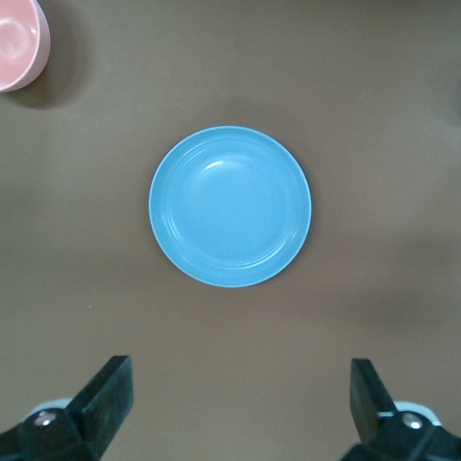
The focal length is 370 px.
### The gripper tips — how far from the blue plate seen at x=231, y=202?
0.325 m

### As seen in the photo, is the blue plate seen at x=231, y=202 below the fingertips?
no

